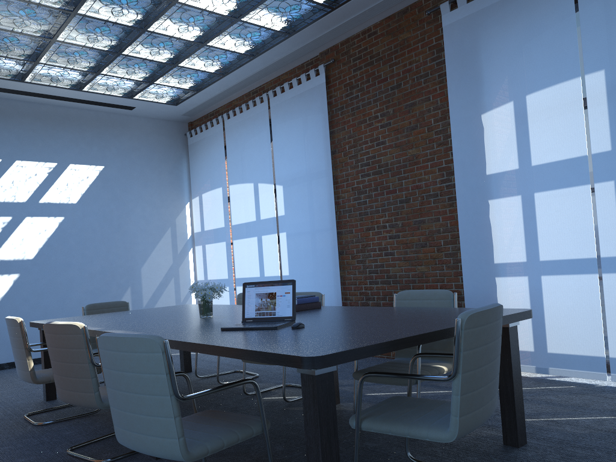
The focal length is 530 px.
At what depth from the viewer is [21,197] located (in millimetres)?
8028

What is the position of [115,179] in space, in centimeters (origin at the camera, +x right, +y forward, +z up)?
(-324, 897, 122)

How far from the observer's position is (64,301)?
27.3ft

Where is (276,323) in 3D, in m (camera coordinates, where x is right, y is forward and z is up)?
(-0.19, 3.27, -0.44)

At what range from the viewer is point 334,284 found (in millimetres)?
6948

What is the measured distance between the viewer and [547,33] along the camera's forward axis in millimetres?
4726

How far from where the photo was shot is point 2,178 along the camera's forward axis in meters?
7.88

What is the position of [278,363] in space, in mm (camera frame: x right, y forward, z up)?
(-123, 2240, -465)

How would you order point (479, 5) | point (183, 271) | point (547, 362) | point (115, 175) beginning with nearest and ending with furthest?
1. point (547, 362)
2. point (479, 5)
3. point (115, 175)
4. point (183, 271)

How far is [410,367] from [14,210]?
711 cm

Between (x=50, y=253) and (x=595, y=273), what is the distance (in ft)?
24.3

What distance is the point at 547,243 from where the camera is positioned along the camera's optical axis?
479 centimetres

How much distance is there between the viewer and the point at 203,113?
30.8 feet

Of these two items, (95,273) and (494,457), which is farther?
(95,273)

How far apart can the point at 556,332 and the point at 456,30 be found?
3.12 metres

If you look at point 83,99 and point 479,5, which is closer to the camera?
point 479,5

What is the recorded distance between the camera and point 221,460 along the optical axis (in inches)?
131

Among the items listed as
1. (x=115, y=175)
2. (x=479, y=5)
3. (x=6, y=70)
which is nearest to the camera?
(x=479, y=5)

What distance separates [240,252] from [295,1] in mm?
4051

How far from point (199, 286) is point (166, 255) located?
5.43m

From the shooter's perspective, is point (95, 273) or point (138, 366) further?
point (95, 273)

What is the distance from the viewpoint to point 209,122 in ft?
30.1

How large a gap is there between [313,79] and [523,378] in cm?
453
